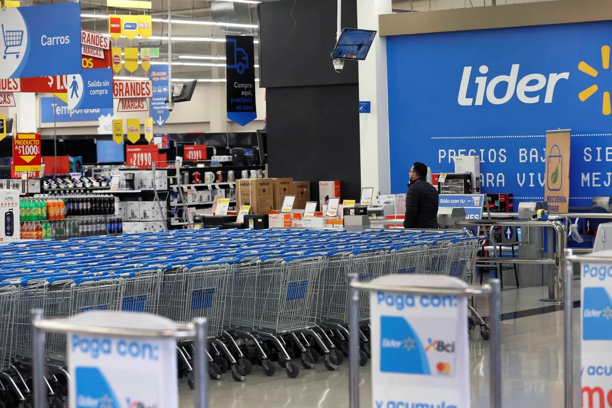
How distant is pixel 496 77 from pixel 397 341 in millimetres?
10384

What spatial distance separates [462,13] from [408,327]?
10.7m

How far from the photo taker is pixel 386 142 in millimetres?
13477

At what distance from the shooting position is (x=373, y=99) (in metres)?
13.2

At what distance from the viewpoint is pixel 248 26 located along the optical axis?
19.2m

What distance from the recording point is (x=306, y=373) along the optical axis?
21.7ft

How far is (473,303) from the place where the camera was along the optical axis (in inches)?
349

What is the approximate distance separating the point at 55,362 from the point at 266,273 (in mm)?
1720

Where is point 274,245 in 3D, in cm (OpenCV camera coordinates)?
(-28, 37, 761)

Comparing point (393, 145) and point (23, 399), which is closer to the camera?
point (23, 399)

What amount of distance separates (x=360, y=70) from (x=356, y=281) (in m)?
10.3

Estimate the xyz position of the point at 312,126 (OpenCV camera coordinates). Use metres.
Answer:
(0.11, -1.31, 14.16)

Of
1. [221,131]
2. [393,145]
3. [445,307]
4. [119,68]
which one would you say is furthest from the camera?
[221,131]

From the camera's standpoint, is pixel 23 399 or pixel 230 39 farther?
pixel 230 39

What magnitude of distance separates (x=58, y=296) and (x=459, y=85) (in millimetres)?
8850

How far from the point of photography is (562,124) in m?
12.3

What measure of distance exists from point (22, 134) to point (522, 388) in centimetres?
1122

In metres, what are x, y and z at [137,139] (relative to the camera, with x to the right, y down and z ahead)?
(-4.86, -1.86, 24.06)

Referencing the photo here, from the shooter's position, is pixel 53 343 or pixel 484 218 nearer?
pixel 53 343

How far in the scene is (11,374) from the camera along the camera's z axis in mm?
5738

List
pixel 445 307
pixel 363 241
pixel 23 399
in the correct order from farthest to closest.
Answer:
pixel 363 241, pixel 23 399, pixel 445 307

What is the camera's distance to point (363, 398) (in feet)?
19.0

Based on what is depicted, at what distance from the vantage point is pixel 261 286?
655 centimetres
